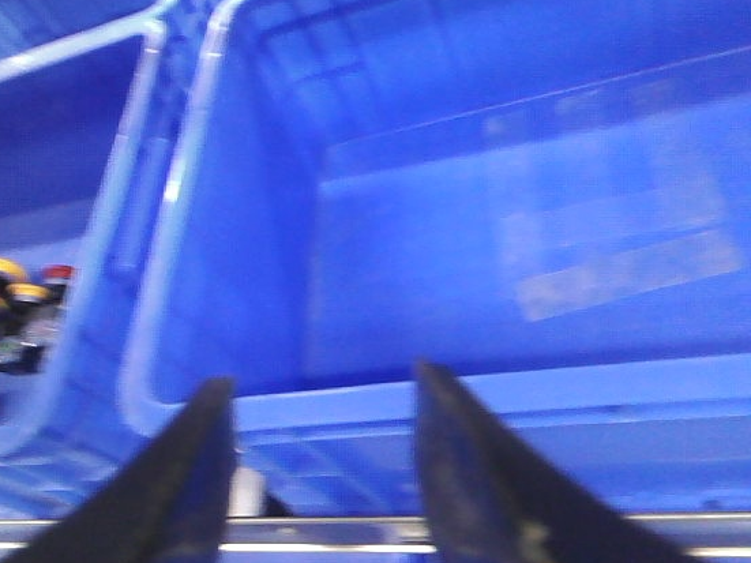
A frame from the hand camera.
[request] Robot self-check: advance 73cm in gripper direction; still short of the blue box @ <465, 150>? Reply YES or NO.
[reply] NO
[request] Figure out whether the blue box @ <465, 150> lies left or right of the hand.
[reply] Right
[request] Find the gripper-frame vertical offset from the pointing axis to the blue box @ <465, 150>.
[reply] Down: 5.0cm
